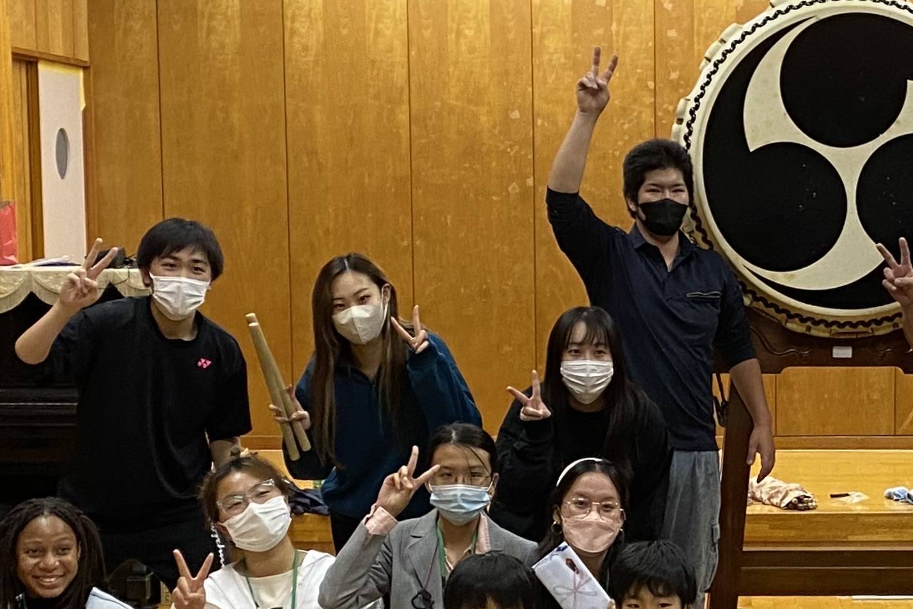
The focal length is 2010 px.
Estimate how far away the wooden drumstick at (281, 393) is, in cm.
483.2
